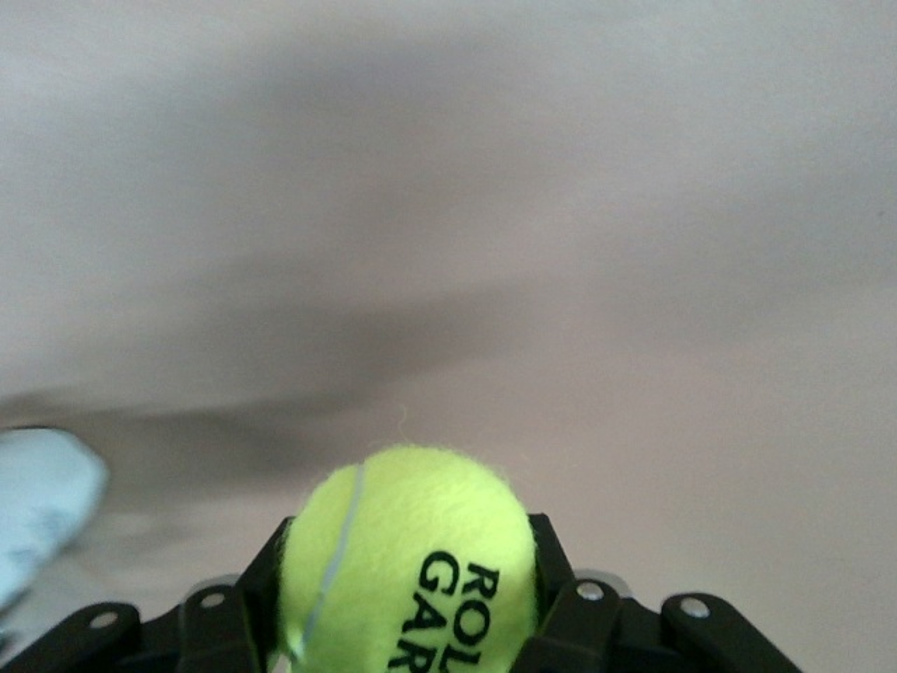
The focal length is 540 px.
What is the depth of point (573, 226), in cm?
25.4
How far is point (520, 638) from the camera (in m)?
0.115
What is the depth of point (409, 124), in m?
0.233
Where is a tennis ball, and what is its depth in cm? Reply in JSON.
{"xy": [409, 550], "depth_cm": 11.1}
